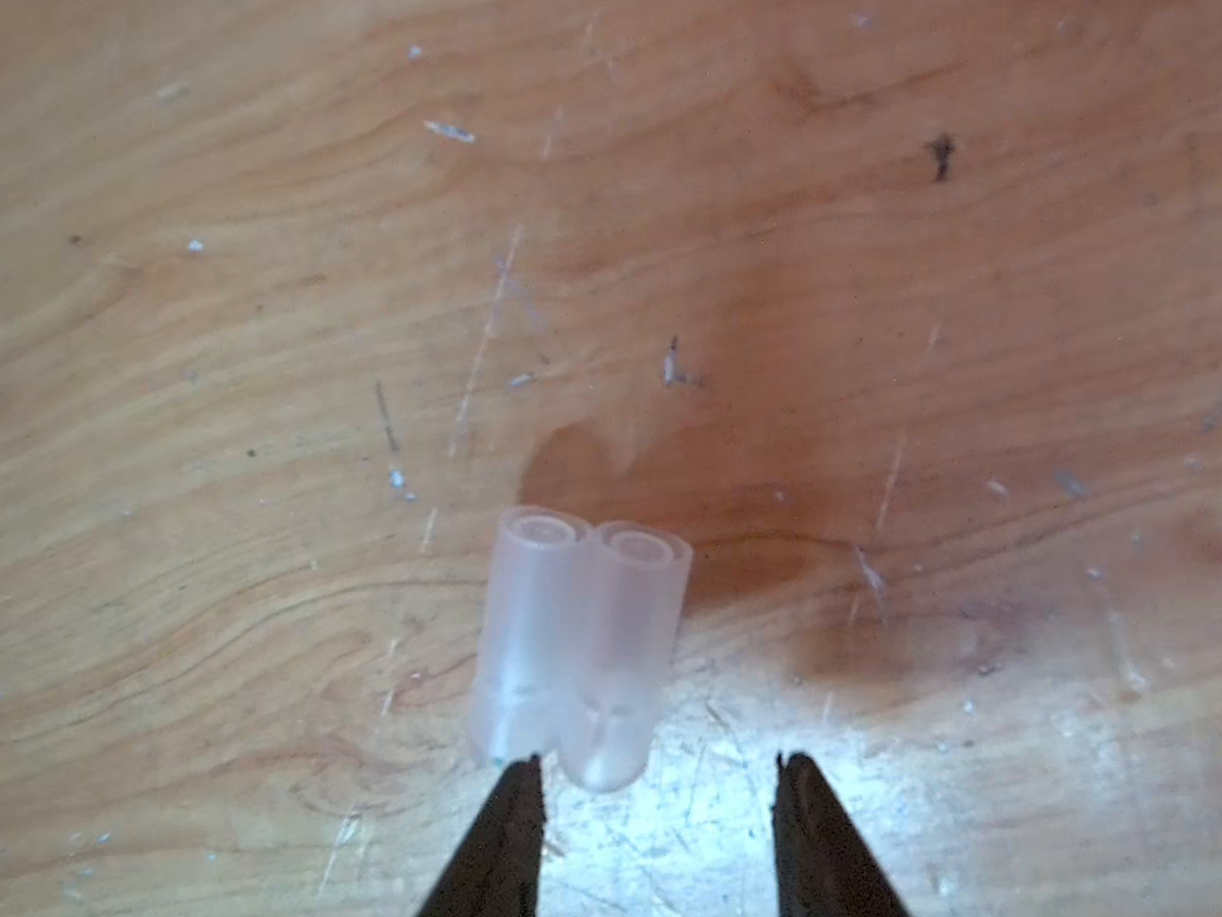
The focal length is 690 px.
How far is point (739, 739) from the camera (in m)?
0.114
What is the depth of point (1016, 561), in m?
0.102
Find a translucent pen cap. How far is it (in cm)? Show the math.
Location: (591, 712)
Endpoints: (590, 790), (644, 527)
Apparent span = sqrt((644 - 590)**2 + (790 - 527)**2) = 268 px
True span ~ 4.1 cm
Depth = focal length * true span / apparent span = 690 * 4.1 / 268 = 10.6 cm
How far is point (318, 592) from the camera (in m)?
0.125
